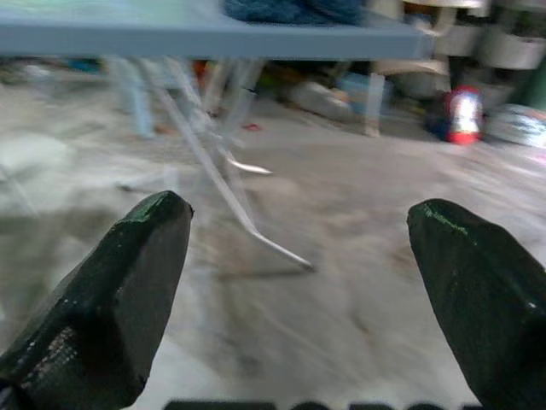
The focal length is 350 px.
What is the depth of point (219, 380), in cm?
81.7
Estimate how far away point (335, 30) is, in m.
0.566
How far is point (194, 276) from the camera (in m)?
1.025
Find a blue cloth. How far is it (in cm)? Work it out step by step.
Position in the image: (285, 12)
Endpoints: (225, 12), (361, 12)
Size in the image = 361 − 225 = 136 px
Real size ≈ 23.5 cm
Distance = focal length × real size ÷ size in the image = 350 × 23.5 ÷ 136 = 60.5 cm
